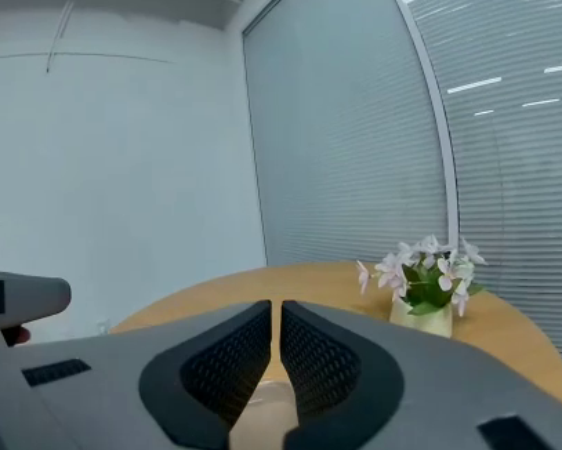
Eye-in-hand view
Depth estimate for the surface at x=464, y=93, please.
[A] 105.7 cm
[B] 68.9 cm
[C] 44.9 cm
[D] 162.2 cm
[C]
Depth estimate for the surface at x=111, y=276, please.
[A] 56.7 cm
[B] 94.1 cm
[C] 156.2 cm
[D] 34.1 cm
[B]
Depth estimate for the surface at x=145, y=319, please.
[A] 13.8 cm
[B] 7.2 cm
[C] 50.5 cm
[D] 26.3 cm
[C]
